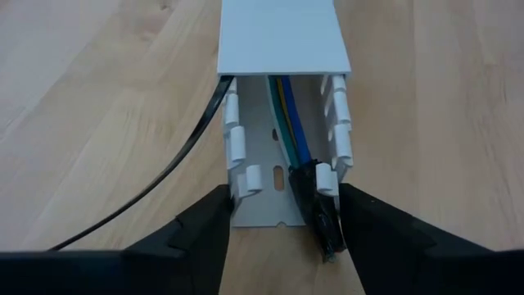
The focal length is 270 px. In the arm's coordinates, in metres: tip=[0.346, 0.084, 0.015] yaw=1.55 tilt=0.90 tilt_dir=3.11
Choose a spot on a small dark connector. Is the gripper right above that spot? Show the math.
Small dark connector: pixel (315, 204)
Going straight down, the gripper lands at: (285, 208)
Error right in the picture ≈ 0.011 m
Error up in the picture ≈ -0.004 m
Picture right, in the arm's axes = (cos(yaw), sin(yaw)) = (cos(1.55), sin(1.55)) = (0.021, 1.000)
Picture up, in the arm's axes = (-sin(yaw), cos(yaw)) = (-1.000, 0.021)
Move = error right × picture right + error up × picture up = 0.011 × (0.021, 1.000) + (-0.004) × (-1.000, 0.021) = (0.004, 0.011) m
Goal = tip + move = (0.346, 0.084) + (0.004, 0.011) = (0.350, 0.095) m
Distance to move = √(0.004² + 0.011²) = 0.012 m
Lined up (within 0.02 m)? 0.012 < 0.02, so yes
